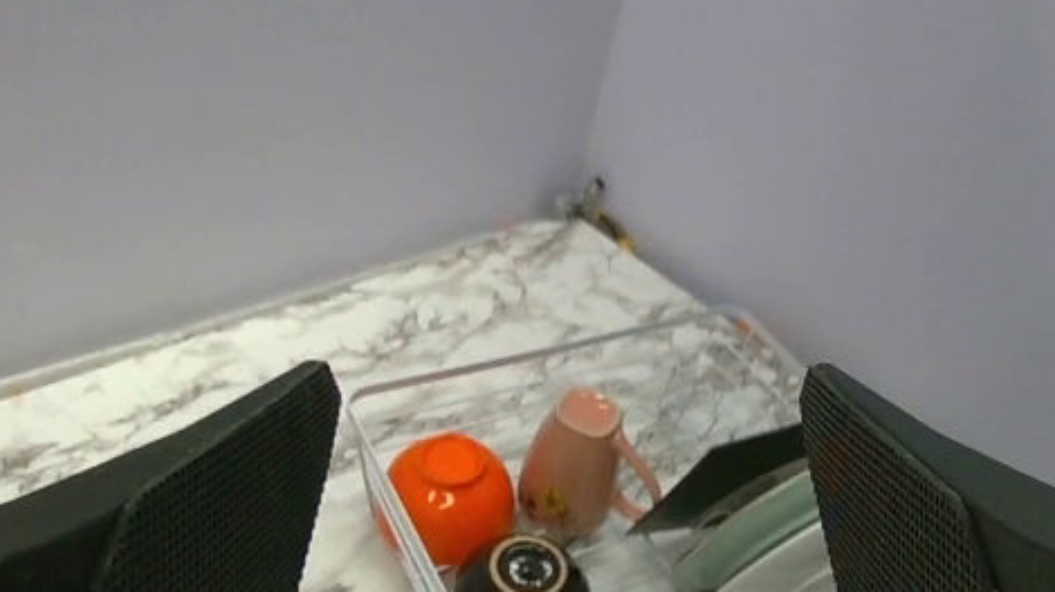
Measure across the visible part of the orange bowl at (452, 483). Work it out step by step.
Actual size ≈ 8.2 cm
Opposite edges: (409, 516), (506, 468)
Size in the image = √((506 − 409)² + (516 − 468)²) = 108 px
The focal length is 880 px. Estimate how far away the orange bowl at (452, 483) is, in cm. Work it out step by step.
Depth = focal length × actual size / size in the image = 880 × 8.2 / 108 = 66.8 cm
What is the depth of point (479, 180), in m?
1.063
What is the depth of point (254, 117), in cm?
80.5
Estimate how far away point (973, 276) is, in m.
0.869
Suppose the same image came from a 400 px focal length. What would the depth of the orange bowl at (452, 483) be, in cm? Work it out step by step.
Depth = focal length × actual size / size in the image = 400 × 8.2 / 108 = 30.4 cm
